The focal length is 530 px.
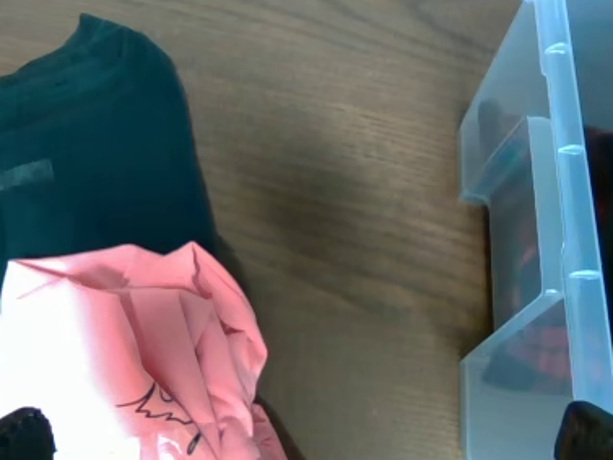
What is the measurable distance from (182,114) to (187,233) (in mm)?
82

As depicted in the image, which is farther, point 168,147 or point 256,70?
point 256,70

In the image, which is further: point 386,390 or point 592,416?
point 386,390

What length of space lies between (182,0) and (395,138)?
0.181 metres

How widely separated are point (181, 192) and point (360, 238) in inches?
4.28

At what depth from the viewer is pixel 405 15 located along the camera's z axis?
0.405 metres

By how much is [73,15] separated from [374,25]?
21.2 cm

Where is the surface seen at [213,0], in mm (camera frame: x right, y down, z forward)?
(-67, -164, 381)

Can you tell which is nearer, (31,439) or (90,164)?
(31,439)

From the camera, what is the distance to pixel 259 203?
32.0 centimetres

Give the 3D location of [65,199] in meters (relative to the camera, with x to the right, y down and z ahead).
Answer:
(-0.123, -0.016, 0.267)

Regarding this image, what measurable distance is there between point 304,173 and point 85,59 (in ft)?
0.490

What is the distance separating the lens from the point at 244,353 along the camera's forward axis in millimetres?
248

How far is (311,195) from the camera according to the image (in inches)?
12.91

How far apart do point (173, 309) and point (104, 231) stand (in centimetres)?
6.7

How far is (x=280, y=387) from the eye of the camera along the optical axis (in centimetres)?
27.7

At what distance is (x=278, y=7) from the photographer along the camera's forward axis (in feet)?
1.275

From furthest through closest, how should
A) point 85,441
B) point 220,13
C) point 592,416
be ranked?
point 220,13
point 85,441
point 592,416

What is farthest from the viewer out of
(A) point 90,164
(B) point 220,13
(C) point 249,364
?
(B) point 220,13

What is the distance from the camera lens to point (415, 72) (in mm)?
383

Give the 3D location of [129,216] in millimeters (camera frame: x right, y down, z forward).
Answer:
(-93, -7, 275)

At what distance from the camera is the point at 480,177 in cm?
32.3

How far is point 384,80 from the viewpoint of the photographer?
0.376 metres
